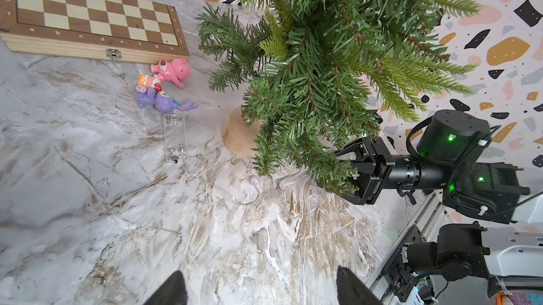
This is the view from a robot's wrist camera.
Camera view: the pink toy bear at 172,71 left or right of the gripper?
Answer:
I'd say left.
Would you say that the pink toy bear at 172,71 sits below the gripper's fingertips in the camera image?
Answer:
No.
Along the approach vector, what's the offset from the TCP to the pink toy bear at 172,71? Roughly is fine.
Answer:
About 33 cm along the axis.
